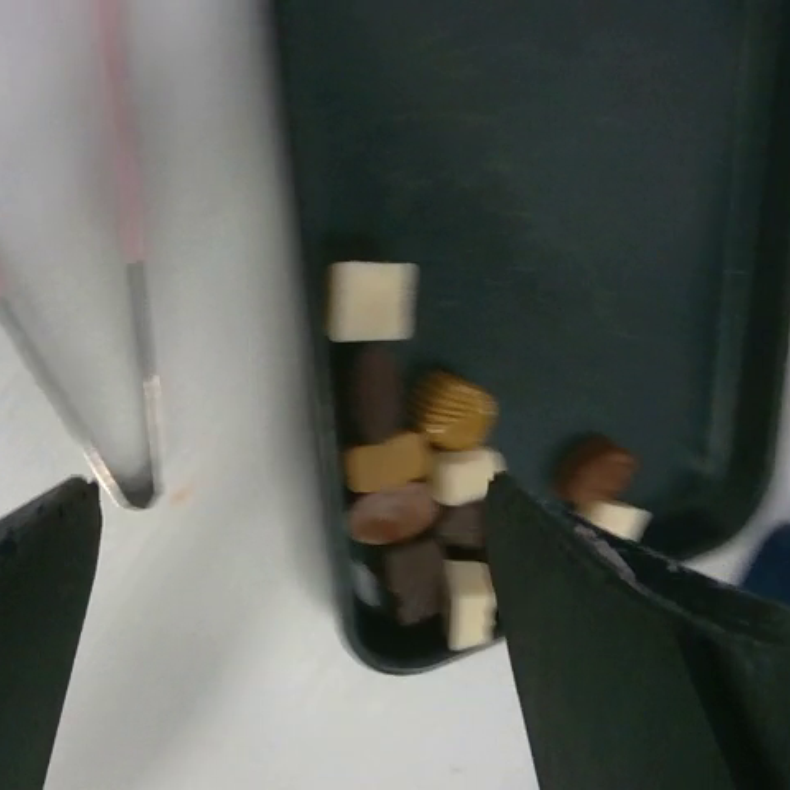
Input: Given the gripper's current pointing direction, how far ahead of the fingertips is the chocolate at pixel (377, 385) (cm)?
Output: 8.4 centimeters
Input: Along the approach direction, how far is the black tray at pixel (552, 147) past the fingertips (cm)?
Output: 16.7 centimeters
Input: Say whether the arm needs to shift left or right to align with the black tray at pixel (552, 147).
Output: Right
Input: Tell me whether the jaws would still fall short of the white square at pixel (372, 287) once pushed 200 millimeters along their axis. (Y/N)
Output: N
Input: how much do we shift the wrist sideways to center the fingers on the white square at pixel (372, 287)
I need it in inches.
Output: Right 1.1 inches
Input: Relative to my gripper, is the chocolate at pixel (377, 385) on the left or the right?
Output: Right
